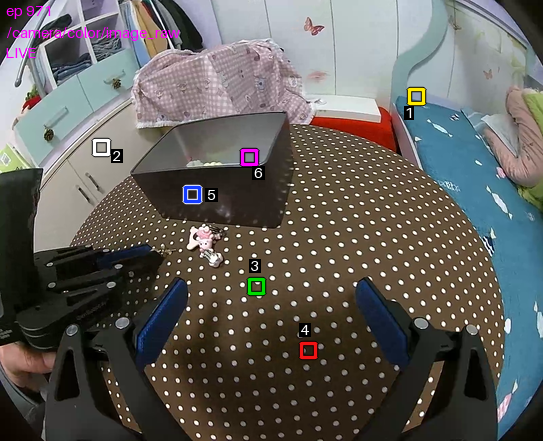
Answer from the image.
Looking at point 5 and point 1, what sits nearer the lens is point 5.
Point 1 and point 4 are 1.491 m apart.
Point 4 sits 0.118 m from the camera.
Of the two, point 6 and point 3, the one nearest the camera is point 3.
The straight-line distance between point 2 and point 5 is 0.875 m.
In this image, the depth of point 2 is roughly 0.645 m.
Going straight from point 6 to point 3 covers 0.151 m.
